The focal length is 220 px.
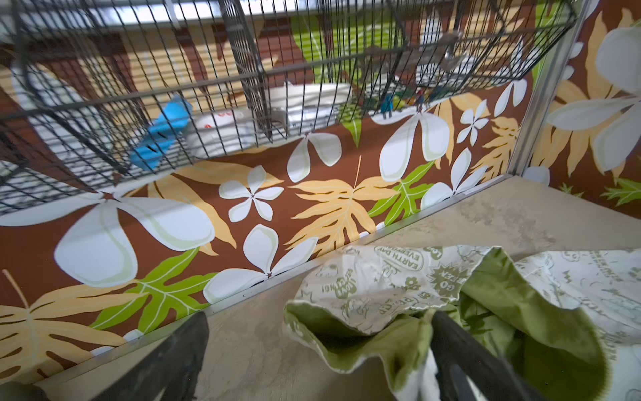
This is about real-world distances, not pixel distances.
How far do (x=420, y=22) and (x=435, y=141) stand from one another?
218mm

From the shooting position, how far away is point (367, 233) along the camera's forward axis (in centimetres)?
51.5

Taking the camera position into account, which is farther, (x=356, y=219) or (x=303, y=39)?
(x=356, y=219)

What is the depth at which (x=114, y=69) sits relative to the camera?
233 mm

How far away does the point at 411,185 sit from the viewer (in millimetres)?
513

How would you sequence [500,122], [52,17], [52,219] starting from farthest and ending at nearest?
[500,122] > [52,219] > [52,17]

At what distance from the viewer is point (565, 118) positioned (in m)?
0.538

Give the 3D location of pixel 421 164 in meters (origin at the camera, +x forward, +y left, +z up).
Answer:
(0.497, -0.228, 0.069)

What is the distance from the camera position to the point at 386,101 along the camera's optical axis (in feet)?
0.718

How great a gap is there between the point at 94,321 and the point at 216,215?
0.775 feet

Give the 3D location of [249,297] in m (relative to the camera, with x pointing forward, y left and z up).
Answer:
(0.414, 0.127, -0.170)

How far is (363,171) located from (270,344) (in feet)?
1.029

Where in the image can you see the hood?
(381, 277)

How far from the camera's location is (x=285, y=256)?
444 millimetres

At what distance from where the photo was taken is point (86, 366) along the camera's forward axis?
0.343m

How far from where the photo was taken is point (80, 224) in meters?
0.281

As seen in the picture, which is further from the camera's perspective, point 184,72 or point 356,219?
point 356,219

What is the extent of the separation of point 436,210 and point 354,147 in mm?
276
